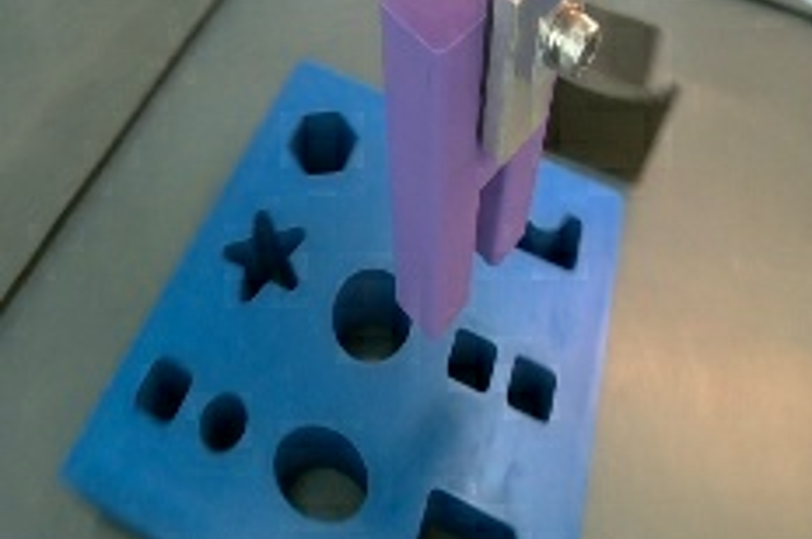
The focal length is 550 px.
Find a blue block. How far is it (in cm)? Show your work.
Position in the image: (463, 460)
Edge pixels: (165, 288), (586, 460)
Size in pixels = √((586 - 165)² + (460 - 288)²) = 455 px
Real size ≈ 22.6 cm
Depth = focal length · real size / size in pixels = 550 · 22.6 / 455 = 27.3 cm
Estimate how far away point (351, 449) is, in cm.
26.9
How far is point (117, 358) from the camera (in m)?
0.321
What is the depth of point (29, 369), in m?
0.313
